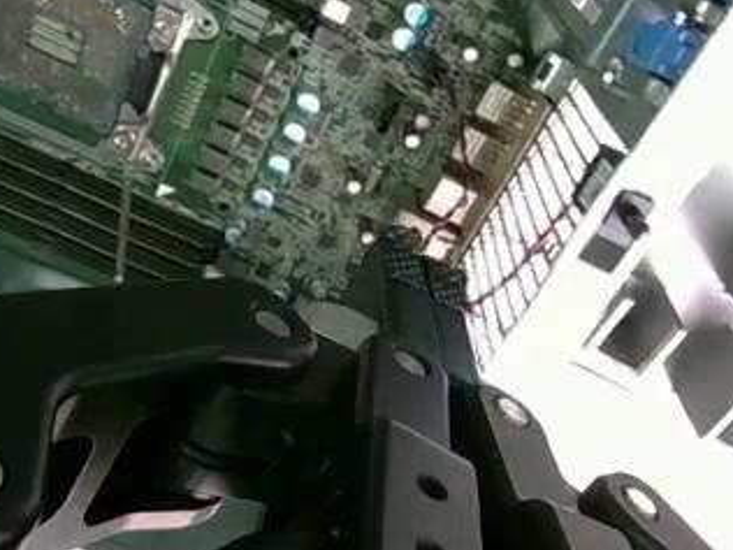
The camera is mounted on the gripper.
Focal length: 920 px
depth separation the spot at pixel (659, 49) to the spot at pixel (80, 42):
5 inches
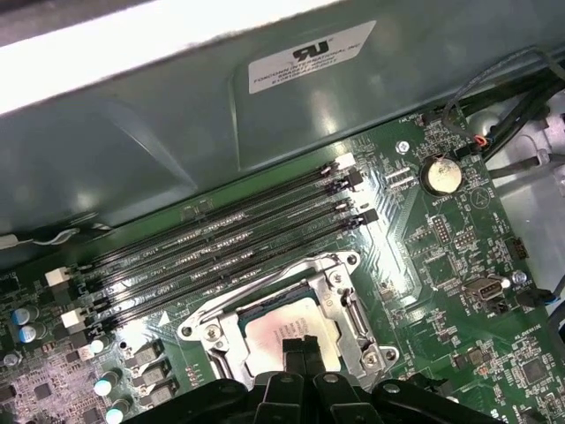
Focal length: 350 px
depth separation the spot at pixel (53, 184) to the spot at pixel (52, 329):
3 inches
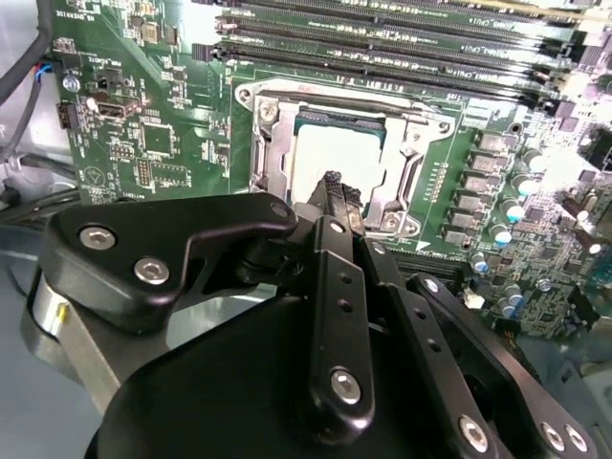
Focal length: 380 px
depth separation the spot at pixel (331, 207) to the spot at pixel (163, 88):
2 inches
